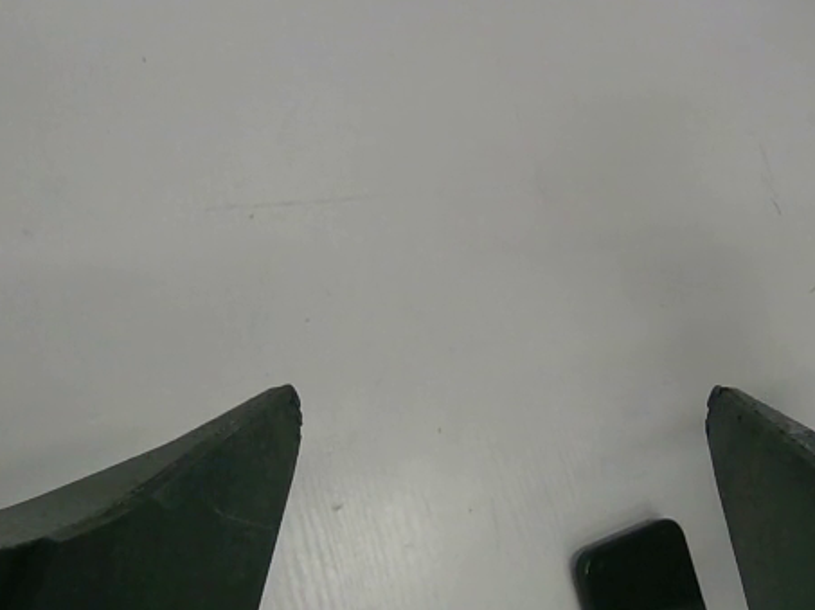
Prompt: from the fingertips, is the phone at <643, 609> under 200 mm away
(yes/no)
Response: No.

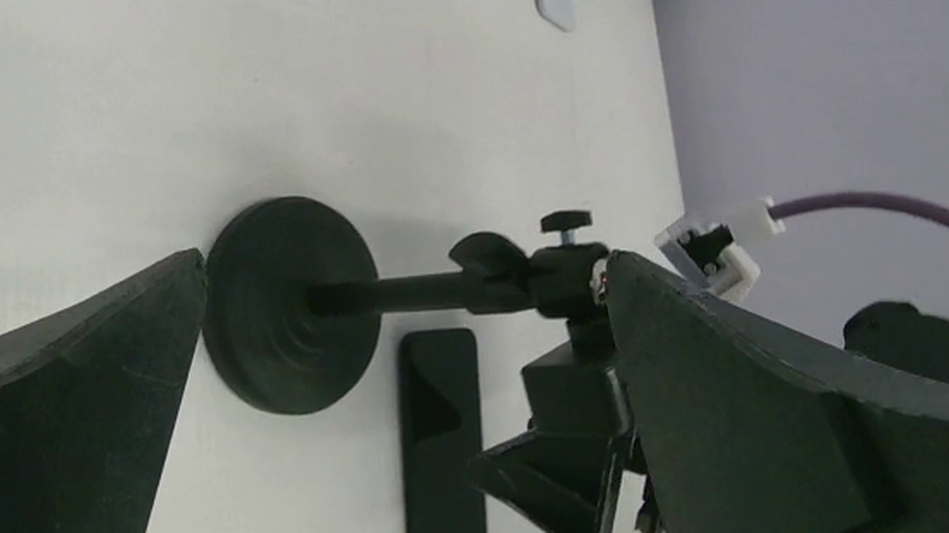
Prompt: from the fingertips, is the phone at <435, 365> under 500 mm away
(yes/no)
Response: Yes.

